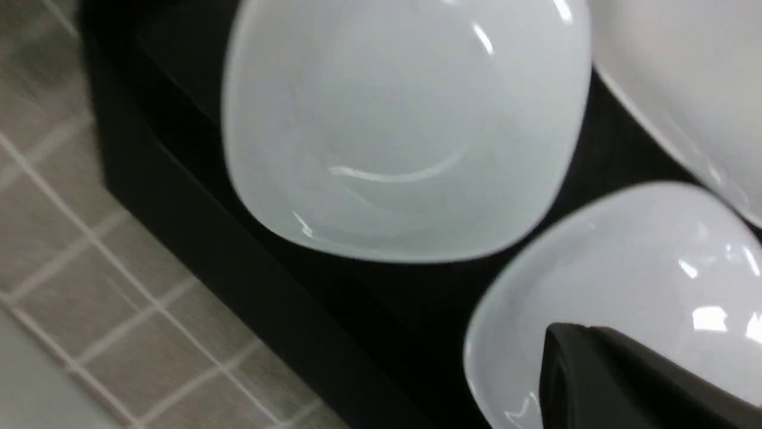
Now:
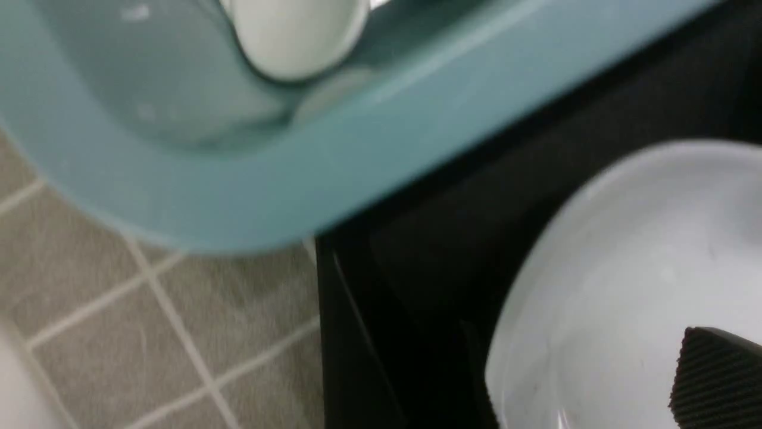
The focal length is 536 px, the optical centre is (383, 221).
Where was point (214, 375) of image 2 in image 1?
[18, 150]
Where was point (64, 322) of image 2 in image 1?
out of view
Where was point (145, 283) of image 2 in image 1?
out of view
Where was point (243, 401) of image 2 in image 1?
[48, 169]
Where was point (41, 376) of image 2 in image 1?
out of view
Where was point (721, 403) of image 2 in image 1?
on the gripper
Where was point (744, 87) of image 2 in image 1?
out of view
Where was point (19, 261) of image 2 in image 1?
out of view
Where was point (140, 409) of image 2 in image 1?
out of view
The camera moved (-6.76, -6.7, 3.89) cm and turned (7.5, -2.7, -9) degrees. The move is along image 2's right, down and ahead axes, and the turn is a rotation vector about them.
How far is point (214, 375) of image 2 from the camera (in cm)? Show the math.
Same point in image 1: (18, 150)
Lens distortion: small
With the camera's turn undone = (18, 150) rotated by (-7.5, 2.7, 9) degrees = (68, 170)
Shift in y = 170 - 375 = -205 px
Pixels from centre = 170 - 221 = -51 px
Depth = (focal length * move down - pixels from centre * move ahead) / shift = (536 * (-6.7) - (-51) * 3.89) / (-205) = (-3591.2 - (-198.39)) / (-205) = -3392.81 / (-205) = 16.6 cm
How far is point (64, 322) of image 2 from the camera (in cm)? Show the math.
Same point in image 1: out of view, so can't triangulate
Depth by eye ≈ 16.4 cm
